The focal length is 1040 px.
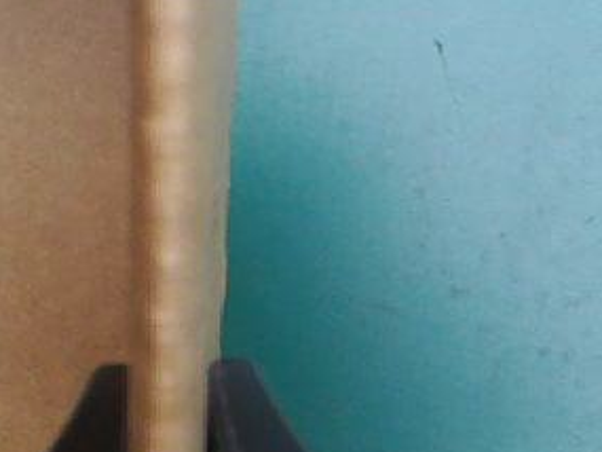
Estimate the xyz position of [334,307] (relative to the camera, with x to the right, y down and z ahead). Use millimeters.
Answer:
(9, 23, 303)

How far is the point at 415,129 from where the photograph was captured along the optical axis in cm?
30.5

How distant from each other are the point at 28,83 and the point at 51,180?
17mm

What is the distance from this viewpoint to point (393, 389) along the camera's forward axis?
300mm

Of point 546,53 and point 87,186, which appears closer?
point 87,186

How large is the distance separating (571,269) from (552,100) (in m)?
0.047

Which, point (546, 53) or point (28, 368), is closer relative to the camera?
point (28, 368)

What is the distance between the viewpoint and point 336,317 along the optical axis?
30.3cm

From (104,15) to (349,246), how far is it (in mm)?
152

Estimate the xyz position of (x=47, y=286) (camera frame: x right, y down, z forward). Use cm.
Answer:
(-4.2, 1.0, 17.3)

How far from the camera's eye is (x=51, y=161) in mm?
168

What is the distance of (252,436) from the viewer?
0.332 feet

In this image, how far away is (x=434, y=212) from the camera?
0.303 meters

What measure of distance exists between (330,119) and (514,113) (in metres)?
0.051

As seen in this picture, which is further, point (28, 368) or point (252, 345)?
point (252, 345)

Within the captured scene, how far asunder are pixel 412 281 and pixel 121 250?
14.3 centimetres

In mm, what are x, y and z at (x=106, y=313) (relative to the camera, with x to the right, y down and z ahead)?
(-33, 15, 174)

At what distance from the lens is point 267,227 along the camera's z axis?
0.307 m

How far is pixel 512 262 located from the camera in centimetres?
30.0

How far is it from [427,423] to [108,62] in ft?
0.550

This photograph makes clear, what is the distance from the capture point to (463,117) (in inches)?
11.98
